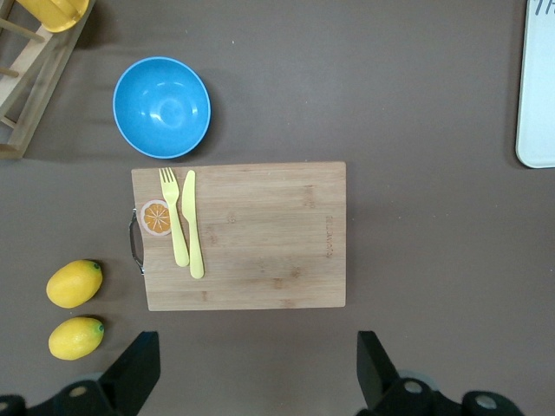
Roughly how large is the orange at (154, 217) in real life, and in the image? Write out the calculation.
Actual size ≈ 5.5 cm
Edge pixels: (153, 200), (155, 235)
Apparent size = √((155 − 153)² + (235 − 200)²) = 35 px
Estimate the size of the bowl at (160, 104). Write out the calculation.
Actual size ≈ 13.5 cm
Edge pixels: (125, 71), (198, 144)
Apparent size = √((198 − 125)² + (144 − 71)²) = 103 px
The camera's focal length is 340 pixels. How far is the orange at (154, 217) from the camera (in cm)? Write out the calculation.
Distance = focal length × actual size ÷ apparent size = 340 × 5.5 ÷ 35 = 53.4 cm
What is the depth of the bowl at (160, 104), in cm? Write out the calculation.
Distance = focal length × actual size ÷ apparent size = 340 × 13.5 ÷ 103 = 44.6 cm
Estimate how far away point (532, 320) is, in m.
0.565
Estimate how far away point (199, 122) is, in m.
0.485
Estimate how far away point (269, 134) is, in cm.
51.3
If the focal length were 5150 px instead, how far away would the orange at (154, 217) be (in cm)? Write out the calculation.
Distance = focal length × actual size ÷ apparent size = 5150 × 5.5 ÷ 35 = 809.3 cm
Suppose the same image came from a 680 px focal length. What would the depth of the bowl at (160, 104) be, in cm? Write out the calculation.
Distance = focal length × actual size ÷ apparent size = 680 × 13.5 ÷ 103 = 89.1 cm
